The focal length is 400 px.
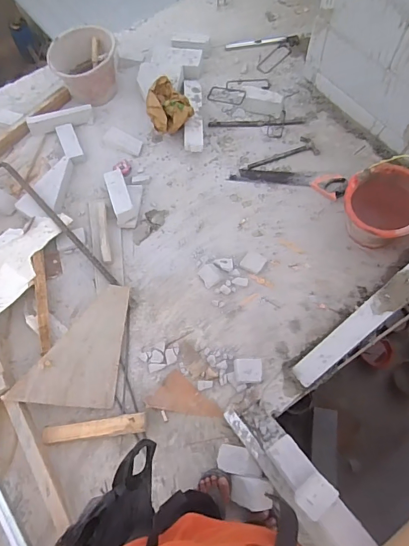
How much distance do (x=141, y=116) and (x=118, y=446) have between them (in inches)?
51.20

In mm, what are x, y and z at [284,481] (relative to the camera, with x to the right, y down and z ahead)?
(220, 575, 1091)

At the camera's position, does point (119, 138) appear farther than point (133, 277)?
Yes

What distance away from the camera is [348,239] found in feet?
4.781

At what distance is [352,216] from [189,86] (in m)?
0.914

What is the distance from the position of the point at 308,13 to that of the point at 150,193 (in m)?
1.191

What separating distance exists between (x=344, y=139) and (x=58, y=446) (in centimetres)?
153.6

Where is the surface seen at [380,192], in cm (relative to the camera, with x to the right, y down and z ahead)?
(62.1, -28.3, 139.4)

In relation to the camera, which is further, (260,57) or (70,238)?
(260,57)

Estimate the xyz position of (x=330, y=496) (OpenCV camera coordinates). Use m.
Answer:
(0.315, 0.560, 0.993)

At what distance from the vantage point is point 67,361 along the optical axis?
1268mm

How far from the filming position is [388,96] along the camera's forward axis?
57.28 inches

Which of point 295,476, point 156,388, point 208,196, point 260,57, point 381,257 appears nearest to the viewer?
point 295,476

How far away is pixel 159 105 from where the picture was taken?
154.8cm

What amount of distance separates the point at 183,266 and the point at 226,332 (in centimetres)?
29.4

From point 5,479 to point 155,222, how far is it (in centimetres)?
97.5

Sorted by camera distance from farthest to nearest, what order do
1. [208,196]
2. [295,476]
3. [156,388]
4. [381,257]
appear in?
[208,196], [381,257], [156,388], [295,476]

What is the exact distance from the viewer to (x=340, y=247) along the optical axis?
143.4cm

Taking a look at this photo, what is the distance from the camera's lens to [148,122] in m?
1.688

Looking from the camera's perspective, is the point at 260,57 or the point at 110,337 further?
the point at 260,57

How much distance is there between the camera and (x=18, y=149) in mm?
1671

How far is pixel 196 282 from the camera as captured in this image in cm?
143.0

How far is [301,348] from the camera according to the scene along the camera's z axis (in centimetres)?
132.8
